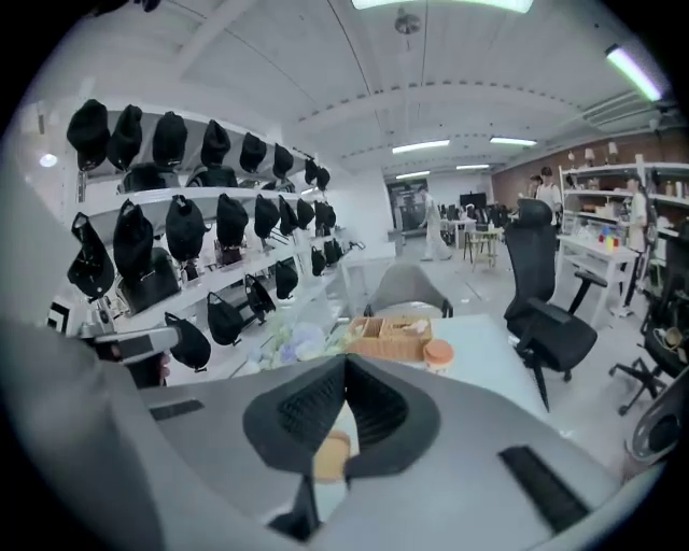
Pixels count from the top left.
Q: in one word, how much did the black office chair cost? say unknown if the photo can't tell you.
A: unknown
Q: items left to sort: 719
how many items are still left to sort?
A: 719 items
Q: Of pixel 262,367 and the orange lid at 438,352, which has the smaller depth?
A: Pixel 262,367
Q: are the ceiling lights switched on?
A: yes, they're on
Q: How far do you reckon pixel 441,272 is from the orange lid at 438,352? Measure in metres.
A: 2.865m
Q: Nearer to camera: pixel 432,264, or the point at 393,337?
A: The point at 393,337
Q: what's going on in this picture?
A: a fisheye view from a gripper over a white table in a bright workshop, with rows of black bag-like items on shelves, some chairs and a few people in the background.
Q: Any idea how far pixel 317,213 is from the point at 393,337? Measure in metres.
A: 1.330m
